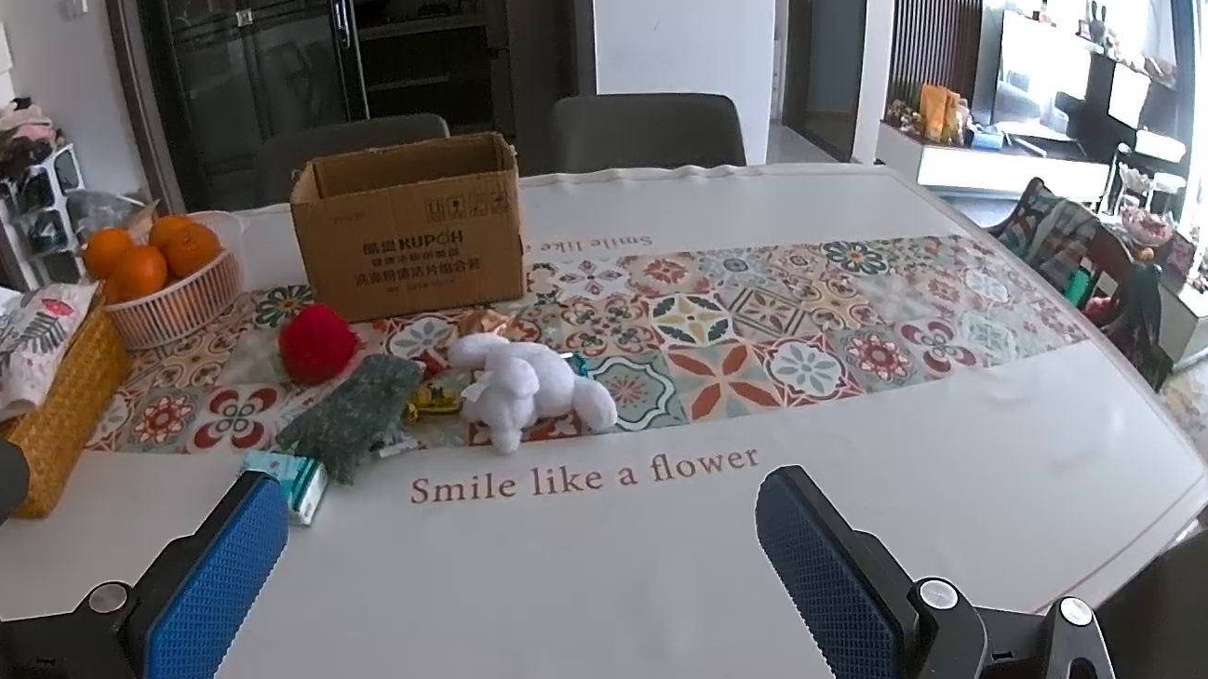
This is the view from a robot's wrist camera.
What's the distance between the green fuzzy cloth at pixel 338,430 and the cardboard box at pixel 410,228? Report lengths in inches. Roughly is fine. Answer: Around 9 inches, point to point.
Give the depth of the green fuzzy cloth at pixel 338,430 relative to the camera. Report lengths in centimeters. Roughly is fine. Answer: Estimated at 43 centimeters.
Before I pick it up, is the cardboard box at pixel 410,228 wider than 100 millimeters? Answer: Yep
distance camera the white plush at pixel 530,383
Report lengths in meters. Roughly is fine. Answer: Approximately 0.44 meters.
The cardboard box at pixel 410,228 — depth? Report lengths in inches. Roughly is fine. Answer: 22 inches.
